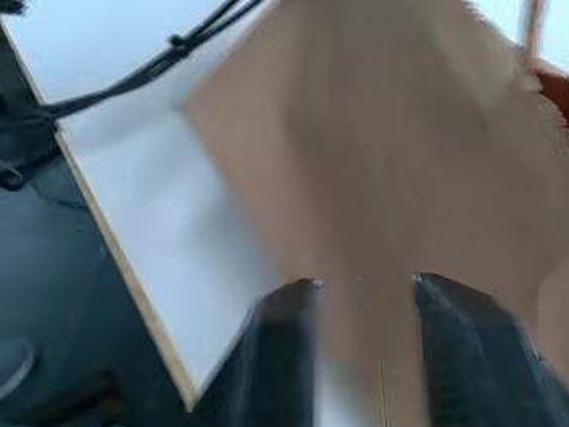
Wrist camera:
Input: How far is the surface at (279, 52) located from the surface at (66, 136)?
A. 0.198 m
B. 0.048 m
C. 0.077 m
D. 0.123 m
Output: A
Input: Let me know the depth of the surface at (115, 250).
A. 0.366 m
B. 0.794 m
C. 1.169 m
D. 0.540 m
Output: A
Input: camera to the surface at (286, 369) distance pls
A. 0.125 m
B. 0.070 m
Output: B
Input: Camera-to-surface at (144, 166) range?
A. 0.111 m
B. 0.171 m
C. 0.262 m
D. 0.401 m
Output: D
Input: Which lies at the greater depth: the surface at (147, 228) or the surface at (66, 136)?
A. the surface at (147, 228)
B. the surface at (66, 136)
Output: B
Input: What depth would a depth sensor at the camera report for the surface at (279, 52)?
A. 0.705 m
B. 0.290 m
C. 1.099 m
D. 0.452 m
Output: B
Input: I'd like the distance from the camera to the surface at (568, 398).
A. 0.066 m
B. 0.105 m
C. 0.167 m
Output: A
